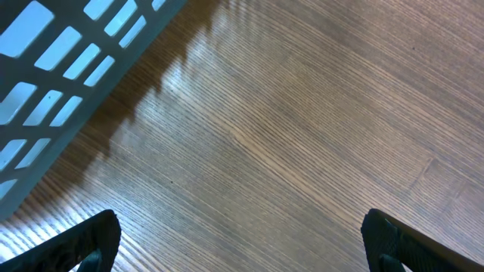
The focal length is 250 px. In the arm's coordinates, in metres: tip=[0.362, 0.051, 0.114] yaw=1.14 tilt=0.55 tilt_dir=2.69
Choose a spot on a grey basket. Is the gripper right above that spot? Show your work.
Grey basket: pixel (74, 41)
Going straight down, the gripper lands at: (240, 186)
Error right in the image ≈ -0.094 m
Error up in the image ≈ 0.090 m
Image right, in the arm's axes = (cos(yaw), sin(yaw)) = (cos(1.14), sin(1.14)) = (0.418, 0.909)
Image up, in the arm's axes = (-sin(yaw), cos(yaw)) = (-0.909, 0.418)
Move = error right × image right + error up × image up = -0.094 × (0.418, 0.909) + 0.090 × (-0.909, 0.418) = (-0.121, -0.048) m
Target = tip + move = (0.362, 0.051) + (-0.121, -0.048) = (0.241, 0.003) m
Length of the move = √((-0.121)² + (-0.048)²) = 0.130 m
Lined up (within 0.02 m)? 0.130 ≥ 0.02, so no
